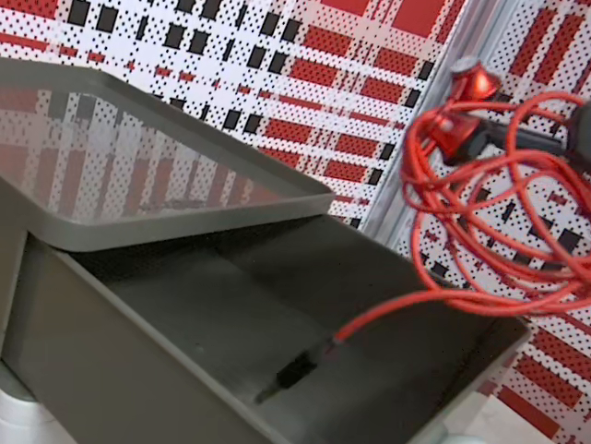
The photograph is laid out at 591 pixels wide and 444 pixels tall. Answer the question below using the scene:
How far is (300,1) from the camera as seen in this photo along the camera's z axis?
719mm

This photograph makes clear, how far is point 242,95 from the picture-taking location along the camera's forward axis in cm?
73.2

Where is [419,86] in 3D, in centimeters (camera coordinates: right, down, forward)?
(13.9, -16.1, 90.8)

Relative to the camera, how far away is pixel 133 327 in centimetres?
18.1

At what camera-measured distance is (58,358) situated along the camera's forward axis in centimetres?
20.0

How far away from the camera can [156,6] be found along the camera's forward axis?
23.84 inches

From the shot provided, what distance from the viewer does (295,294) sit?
37.5cm

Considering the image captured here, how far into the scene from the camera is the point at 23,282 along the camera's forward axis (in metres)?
0.203

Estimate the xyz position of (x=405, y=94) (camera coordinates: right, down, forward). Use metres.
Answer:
(0.122, -0.150, 0.896)

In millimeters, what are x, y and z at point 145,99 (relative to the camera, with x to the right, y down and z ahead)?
(-101, -78, 414)

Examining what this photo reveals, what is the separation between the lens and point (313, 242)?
0.369 metres

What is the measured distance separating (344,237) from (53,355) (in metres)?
0.194

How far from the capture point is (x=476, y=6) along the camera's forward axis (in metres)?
0.890

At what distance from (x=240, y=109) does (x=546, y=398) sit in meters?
0.461
